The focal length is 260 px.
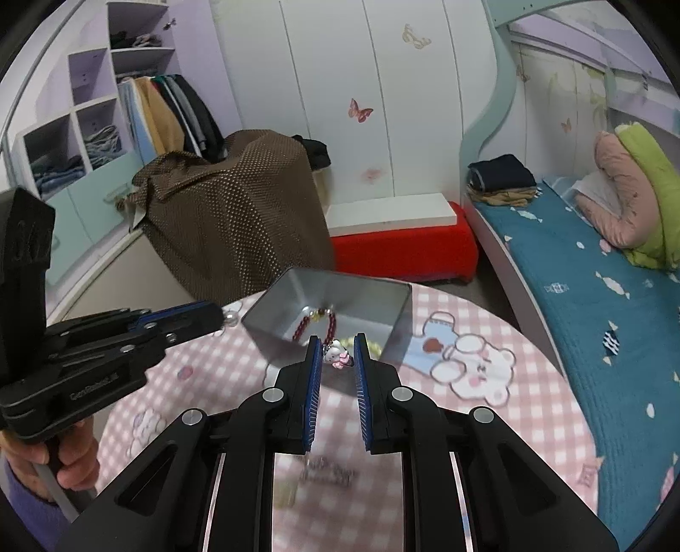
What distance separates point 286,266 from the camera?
0.835m

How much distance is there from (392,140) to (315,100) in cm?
45.2

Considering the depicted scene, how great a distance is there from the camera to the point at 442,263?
1204mm

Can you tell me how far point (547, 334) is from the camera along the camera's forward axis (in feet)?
1.731

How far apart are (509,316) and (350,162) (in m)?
1.129

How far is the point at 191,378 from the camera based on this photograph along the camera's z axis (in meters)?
0.284

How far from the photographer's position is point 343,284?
0.280m

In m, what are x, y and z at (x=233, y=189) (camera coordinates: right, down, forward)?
(-0.277, -0.256, 0.650)

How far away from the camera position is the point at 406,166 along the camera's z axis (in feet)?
4.187

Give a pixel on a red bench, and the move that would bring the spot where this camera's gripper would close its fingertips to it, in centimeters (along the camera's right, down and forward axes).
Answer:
(404, 251), offset (32.3, -18.6, 106.1)

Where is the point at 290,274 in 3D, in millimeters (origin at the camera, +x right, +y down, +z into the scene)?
(-51, -10, 304)

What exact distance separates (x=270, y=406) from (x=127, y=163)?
1.147m

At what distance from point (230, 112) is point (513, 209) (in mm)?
1491

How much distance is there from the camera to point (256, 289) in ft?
2.661

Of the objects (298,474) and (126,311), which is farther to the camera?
(298,474)

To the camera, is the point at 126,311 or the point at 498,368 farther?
the point at 498,368

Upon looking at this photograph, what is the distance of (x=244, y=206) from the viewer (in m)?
0.679

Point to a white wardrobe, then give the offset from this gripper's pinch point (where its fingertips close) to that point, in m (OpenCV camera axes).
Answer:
(361, 106), offset (0.136, -0.921, 0.972)

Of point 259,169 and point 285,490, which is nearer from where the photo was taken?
point 285,490
